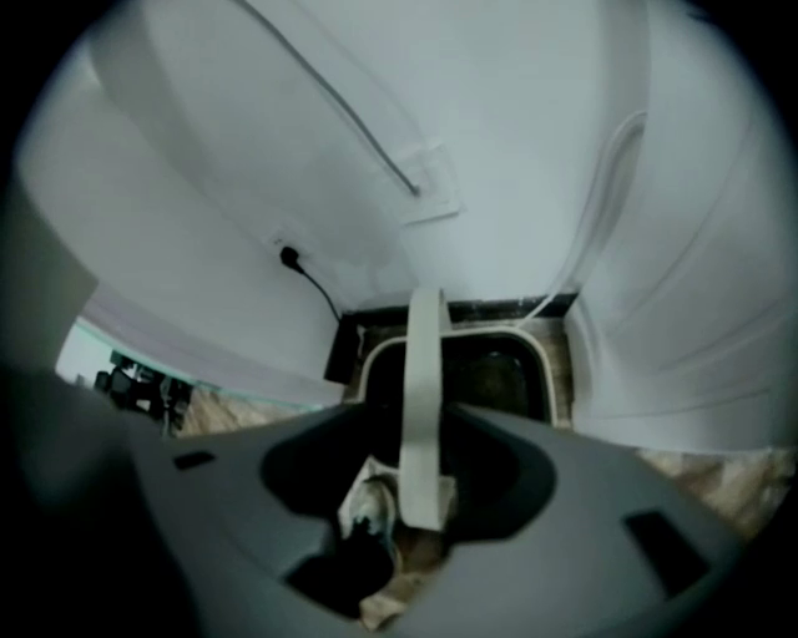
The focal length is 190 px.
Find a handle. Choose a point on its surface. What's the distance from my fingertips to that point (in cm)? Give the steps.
Where the fingertips would meet: pixel (389, 403), depth ≈ 10.7 cm
Handle: pixel (425, 386), depth ≈ 9.5 cm
Ahead = object depth − fingertip depth = 9.5 − 10.7 = -1.2 cm
Right of the fingertips ≈ 2.0 cm
Down from the fingertips ≈ -1.5 cm
Straight-line distance = √(ahead² + right² + down²) = √((-1.2)² + 2.0² + (-1.5)²) = 2.8 cm
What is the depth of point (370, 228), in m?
0.262
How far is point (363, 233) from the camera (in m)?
0.271
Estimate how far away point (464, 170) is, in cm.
17.6
